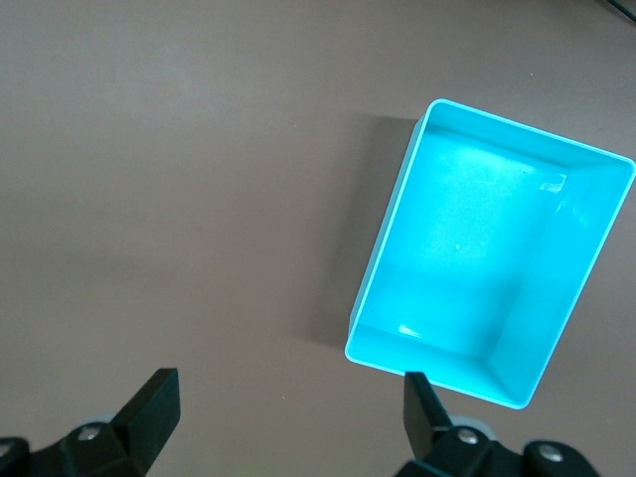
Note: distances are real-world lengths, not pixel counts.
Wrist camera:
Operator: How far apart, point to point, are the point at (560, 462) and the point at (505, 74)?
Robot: 20.4 inches
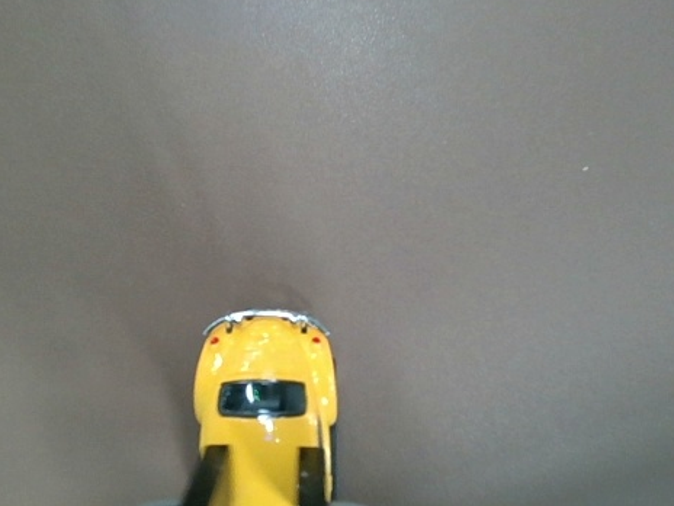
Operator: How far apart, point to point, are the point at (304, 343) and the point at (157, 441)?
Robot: 2.8 inches
